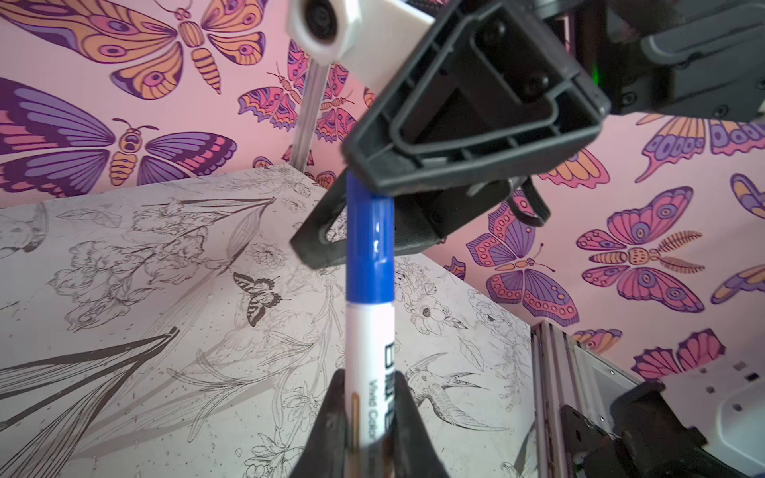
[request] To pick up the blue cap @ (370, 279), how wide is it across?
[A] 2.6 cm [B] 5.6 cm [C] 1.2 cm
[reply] C
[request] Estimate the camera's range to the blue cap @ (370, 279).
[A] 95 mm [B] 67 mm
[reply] B
